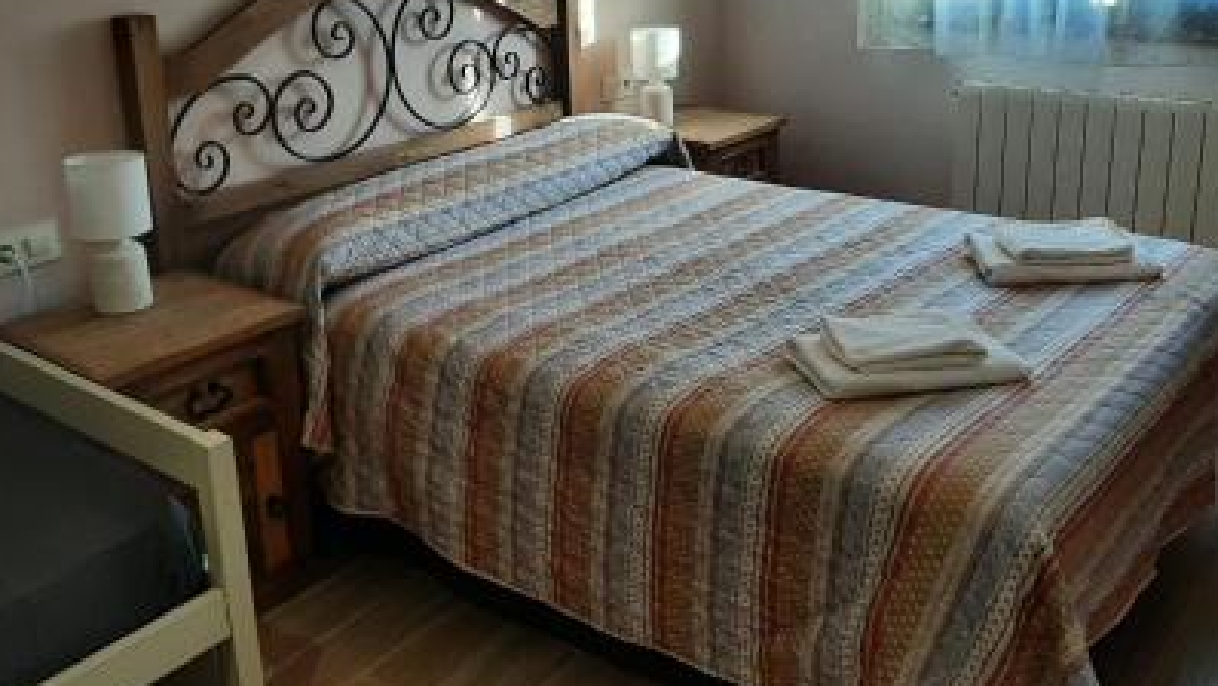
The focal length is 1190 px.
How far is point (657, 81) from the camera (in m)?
3.670
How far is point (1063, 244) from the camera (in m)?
2.434
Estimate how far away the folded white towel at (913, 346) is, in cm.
196.7
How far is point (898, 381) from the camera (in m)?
1.937
